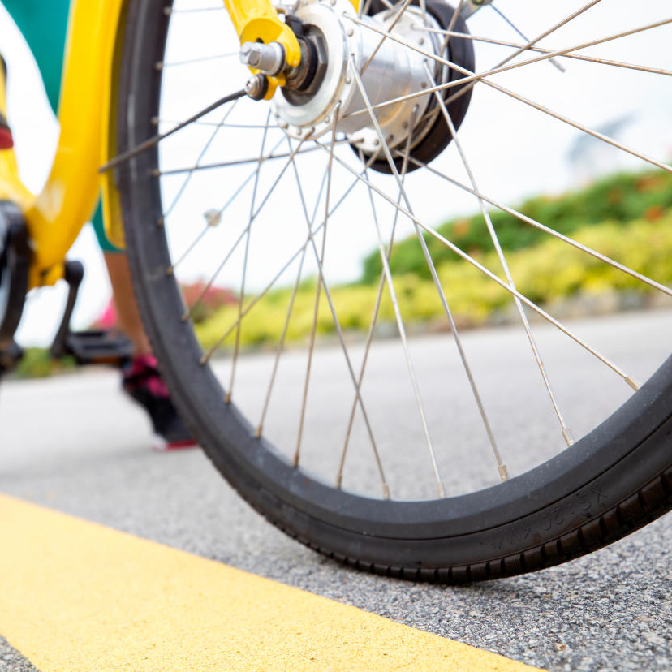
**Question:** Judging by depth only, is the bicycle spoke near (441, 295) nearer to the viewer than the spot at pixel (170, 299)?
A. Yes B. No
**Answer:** A

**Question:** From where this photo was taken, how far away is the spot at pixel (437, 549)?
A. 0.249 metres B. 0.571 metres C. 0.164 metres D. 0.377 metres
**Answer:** B

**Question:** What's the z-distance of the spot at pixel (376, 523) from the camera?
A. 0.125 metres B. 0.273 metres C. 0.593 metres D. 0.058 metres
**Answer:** C

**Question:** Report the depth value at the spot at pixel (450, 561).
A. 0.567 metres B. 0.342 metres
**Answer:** A

